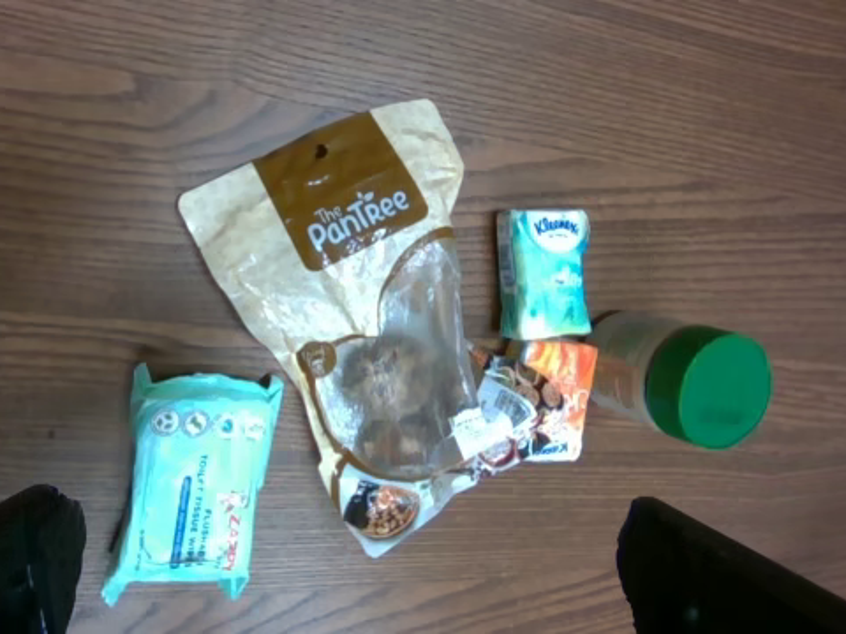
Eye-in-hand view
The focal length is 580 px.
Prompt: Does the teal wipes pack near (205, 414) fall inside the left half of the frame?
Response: yes

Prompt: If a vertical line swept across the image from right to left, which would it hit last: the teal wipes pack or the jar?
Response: the teal wipes pack

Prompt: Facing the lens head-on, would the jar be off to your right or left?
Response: left

